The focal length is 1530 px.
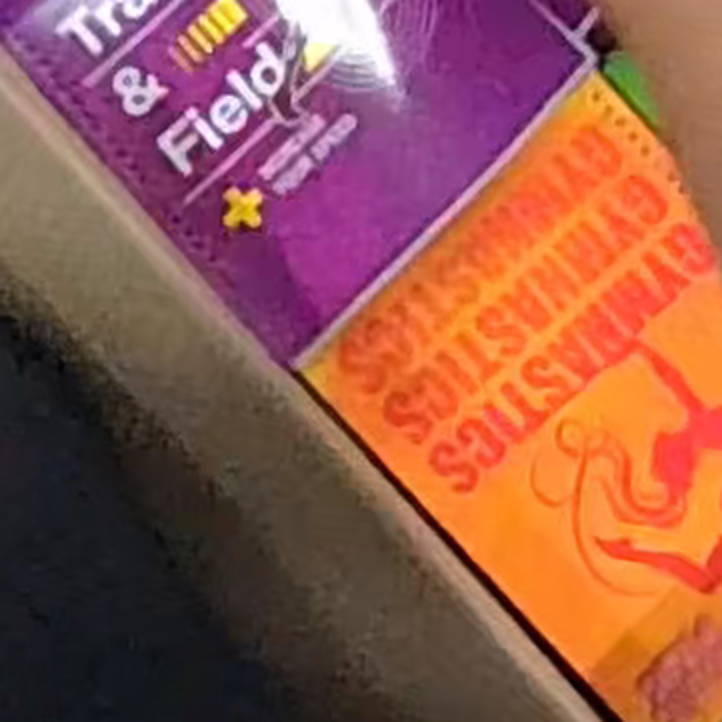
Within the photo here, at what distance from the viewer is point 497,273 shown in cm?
53.8

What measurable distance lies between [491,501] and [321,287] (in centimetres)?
9.7

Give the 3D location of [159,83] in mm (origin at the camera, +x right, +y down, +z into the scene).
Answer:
(-72, -99, 537)

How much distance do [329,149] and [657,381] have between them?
14.1 cm

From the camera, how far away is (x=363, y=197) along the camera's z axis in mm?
518

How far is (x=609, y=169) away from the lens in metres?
0.540

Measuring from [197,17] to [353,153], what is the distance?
7.7cm

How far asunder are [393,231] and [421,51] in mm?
61

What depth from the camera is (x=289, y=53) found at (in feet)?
1.729

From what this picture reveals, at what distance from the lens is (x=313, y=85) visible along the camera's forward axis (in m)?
0.524

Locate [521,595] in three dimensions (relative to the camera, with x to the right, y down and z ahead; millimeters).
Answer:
(56, 82, 542)

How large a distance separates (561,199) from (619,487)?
0.339ft

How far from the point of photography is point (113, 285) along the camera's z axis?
1.591 ft

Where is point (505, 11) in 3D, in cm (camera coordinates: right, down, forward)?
(4.7, -11.4, 49.5)

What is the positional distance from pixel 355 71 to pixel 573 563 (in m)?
0.188

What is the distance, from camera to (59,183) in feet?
1.563

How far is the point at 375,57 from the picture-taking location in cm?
51.5

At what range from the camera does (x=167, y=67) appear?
53.7cm
